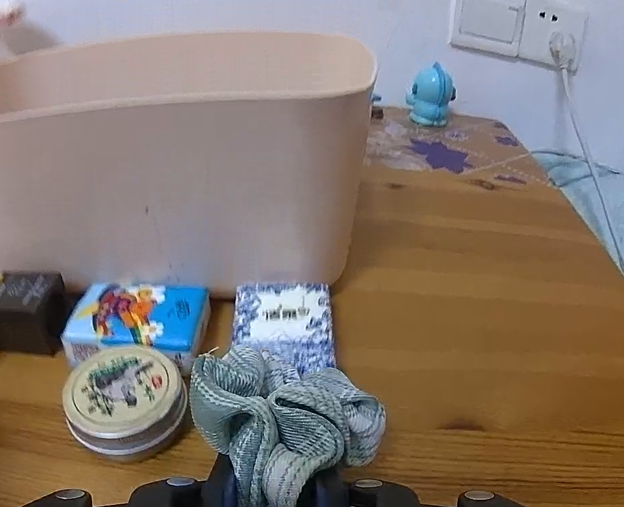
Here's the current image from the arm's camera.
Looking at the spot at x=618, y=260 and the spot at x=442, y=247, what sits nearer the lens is the spot at x=442, y=247.
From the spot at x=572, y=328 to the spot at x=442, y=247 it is 10.3 cm.
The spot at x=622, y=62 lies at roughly 54.8 cm from the camera.
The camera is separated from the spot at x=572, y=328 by 27.0 cm.
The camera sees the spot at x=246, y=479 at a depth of 11.2 cm.
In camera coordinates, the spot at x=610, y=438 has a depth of 20.2 cm.
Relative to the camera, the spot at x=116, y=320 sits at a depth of 22.4 cm.
